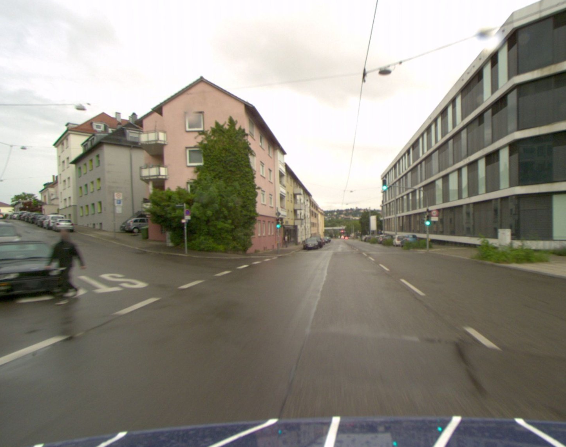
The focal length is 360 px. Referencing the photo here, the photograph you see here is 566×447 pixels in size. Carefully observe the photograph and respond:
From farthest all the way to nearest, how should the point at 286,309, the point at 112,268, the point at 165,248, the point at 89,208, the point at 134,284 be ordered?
1. the point at 89,208
2. the point at 165,248
3. the point at 112,268
4. the point at 134,284
5. the point at 286,309

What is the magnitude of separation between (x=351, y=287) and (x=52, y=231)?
4273cm

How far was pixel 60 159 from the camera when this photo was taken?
6876cm

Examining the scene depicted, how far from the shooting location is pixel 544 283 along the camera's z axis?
9.44m

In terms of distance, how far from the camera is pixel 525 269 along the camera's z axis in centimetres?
1263

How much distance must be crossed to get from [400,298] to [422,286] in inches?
82.4

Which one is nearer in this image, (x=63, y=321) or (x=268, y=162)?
(x=63, y=321)

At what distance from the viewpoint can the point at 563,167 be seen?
19.4 metres

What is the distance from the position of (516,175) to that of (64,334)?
25.2m

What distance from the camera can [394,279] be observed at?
1162cm

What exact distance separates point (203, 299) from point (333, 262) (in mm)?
11210

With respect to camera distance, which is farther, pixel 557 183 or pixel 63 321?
pixel 557 183

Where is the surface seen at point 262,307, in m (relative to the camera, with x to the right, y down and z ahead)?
(-0.41, 1.92, 8.23)

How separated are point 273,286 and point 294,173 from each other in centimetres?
4812

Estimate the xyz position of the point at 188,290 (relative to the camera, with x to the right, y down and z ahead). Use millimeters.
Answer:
(-2699, 2006, 11077)

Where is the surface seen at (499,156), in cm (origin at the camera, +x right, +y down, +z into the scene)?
(1607, -496, 2449)

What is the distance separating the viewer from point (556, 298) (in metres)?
7.37

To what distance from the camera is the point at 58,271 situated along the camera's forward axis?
9241 mm

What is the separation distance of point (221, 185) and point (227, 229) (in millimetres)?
3364

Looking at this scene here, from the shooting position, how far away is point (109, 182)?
146ft

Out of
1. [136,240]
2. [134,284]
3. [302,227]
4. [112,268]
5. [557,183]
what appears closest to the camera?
[134,284]

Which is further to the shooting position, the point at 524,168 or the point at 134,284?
the point at 524,168

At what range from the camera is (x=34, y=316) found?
27.9ft
